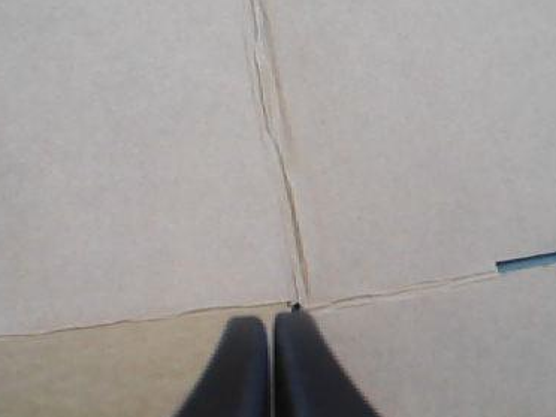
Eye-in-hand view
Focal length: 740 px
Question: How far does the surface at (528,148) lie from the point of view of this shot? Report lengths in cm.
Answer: 24.3 cm, roughly.

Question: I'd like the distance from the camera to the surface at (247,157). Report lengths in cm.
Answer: Maybe 24.3 cm.

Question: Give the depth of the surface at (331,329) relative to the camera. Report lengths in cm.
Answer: Close to 22.6 cm.

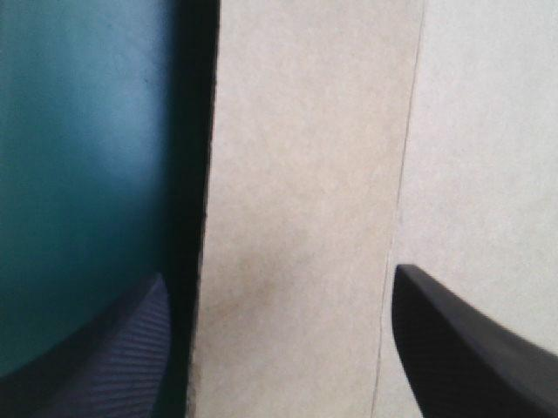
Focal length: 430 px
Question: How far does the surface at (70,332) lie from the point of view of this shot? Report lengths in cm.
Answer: 12.3 cm, roughly.

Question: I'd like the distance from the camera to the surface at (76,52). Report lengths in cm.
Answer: Maybe 11.1 cm.

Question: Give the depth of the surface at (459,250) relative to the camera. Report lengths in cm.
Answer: Close to 21.6 cm.

